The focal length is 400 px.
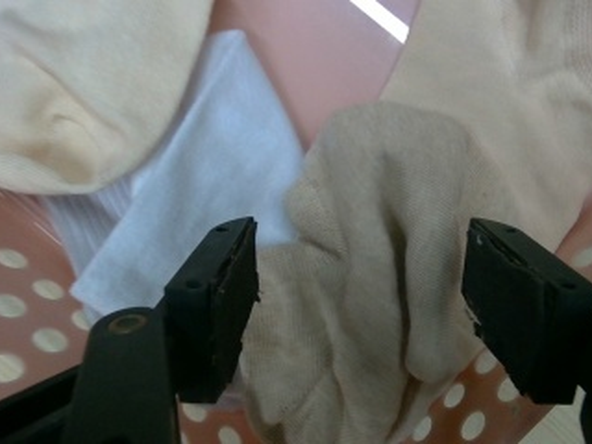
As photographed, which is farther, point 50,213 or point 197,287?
point 50,213

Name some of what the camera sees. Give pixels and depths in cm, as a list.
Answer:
- beige sock [387, 230]: 11.1 cm
- cream sock [47, 84]: 12.6 cm
- white cloth [202, 195]: 12.4 cm

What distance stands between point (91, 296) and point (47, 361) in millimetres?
21

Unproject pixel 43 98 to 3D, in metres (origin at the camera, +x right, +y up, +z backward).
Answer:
(-0.076, 0.037, -0.127)

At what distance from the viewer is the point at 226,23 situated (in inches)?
5.51

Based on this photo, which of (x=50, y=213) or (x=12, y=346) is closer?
(x=12, y=346)

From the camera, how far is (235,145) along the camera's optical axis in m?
0.13

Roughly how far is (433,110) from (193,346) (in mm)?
110

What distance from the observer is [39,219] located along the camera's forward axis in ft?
0.48

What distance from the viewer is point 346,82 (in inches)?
5.47

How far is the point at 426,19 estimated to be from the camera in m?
0.13

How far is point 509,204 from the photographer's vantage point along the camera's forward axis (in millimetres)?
130

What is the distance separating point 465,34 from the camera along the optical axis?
0.13 meters

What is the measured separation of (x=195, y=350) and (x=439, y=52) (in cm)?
12.2

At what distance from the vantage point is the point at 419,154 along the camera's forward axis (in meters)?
0.11

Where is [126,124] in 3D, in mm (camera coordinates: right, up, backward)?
(-48, 28, -119)

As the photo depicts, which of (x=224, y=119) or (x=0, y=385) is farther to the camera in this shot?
(x=224, y=119)

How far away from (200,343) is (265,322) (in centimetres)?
5.8
